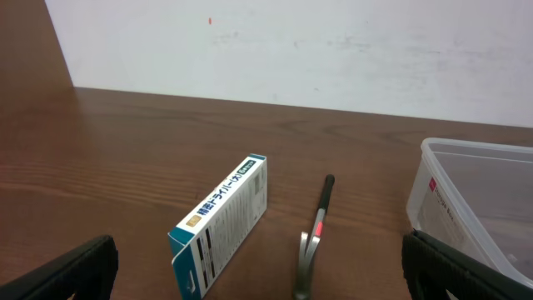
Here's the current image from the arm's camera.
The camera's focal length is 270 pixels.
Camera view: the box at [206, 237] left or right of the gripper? left
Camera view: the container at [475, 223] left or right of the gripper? right
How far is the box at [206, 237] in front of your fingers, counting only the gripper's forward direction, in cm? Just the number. 9.7
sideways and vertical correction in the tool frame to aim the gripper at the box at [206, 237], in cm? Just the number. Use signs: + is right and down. [-5.0, 9.0]
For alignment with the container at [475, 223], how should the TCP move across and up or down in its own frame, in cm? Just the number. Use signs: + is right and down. [15.6, 6.6]
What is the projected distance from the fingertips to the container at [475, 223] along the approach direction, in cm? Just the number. 8.6
